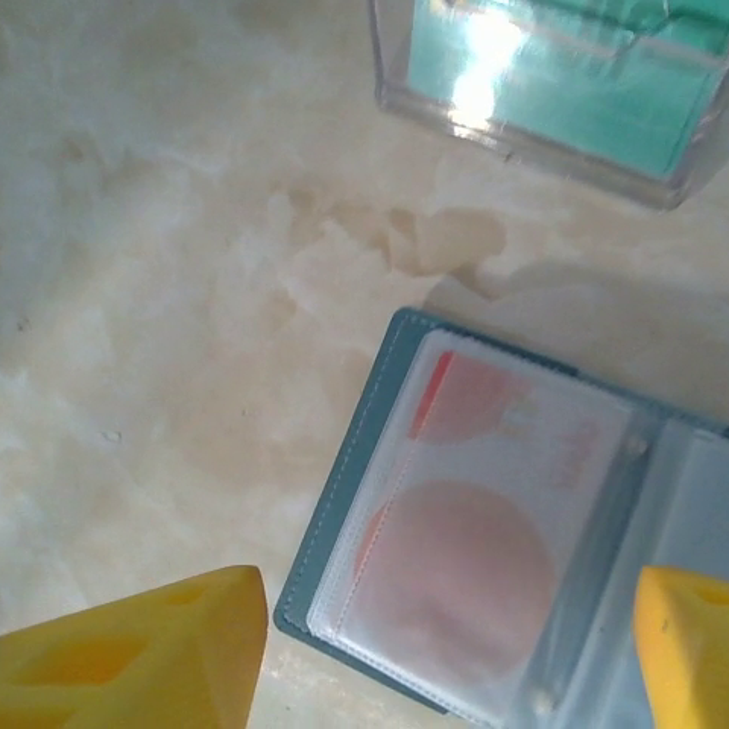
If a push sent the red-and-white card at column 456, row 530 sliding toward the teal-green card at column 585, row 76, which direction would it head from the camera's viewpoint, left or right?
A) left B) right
B
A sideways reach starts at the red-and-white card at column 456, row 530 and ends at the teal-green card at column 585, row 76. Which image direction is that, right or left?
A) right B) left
A
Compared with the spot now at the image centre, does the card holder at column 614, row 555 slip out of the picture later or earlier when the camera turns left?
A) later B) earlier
B
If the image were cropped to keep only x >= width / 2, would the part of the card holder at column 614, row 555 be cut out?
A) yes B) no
B
